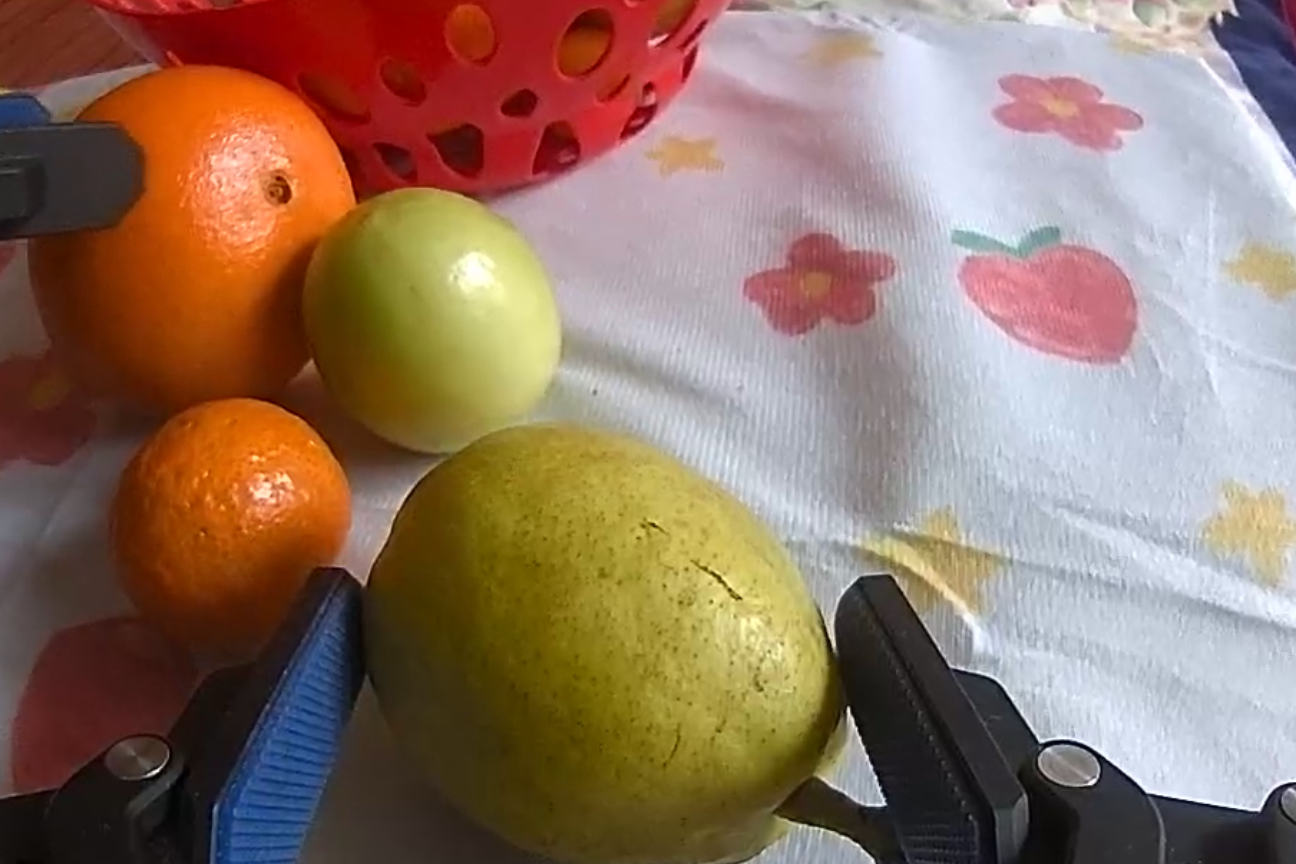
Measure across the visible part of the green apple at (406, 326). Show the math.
Physical size ≈ 4.7 cm
Edge pixels: (320, 370), (540, 260)
Size in the image = √((540 - 320)² + (370 - 260)²) = 246 px
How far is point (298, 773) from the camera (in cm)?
8.6
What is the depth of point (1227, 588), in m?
0.13
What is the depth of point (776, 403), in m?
0.18
